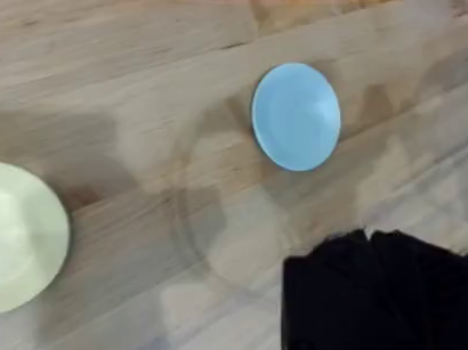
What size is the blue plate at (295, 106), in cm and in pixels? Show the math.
Real span ≈ 11.4 cm
Edges: (295, 63), (295, 170)
Apparent span = 170 − 63 = 107 px
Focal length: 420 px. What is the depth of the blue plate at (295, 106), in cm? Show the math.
Depth = focal length × real span / apparent span = 420 × 11.4 / 107 = 44.7 cm
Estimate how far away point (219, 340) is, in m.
0.422
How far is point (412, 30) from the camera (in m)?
0.545
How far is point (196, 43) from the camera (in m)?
0.394
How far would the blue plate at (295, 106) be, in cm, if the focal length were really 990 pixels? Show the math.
Depth = focal length × real span / apparent span = 990 × 11.4 / 107 = 105.5 cm
